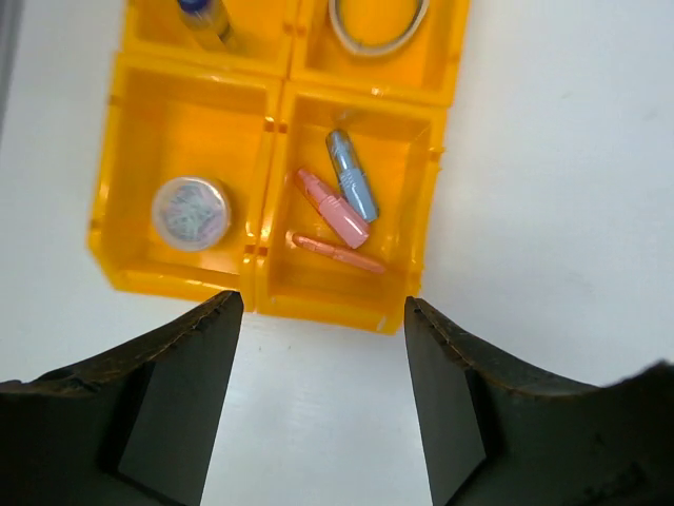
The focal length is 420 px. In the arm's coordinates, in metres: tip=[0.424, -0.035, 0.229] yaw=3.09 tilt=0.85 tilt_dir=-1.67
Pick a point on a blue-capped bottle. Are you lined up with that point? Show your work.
Blue-capped bottle: at (356, 192)
Going straight down, the gripper lands at: (320, 266)
Gap right in the image ~ 0.030 m
Gap up in the image ~ 0.064 m
Image right, in the arm's axes = (cos(yaw), sin(yaw)) = (cos(3.09), sin(3.09)) = (-0.999, 0.052)
Image up, in the arm's axes = (-sin(yaw), cos(yaw)) = (-0.052, -0.999)
Move = gap right * image right + gap up * image up = 0.030 * (-0.999, 0.052) + 0.064 * (-0.052, -0.999) = (-0.033, -0.062) m
Target = tip + move = (0.424, -0.035) + (-0.033, -0.062) = (0.391, -0.097) m
Length of the move = sqrt((-0.033)**2 + (-0.062)**2) = 0.070 m
Lined up (within 0.02 m)? 0.070 >= 0.02, so no
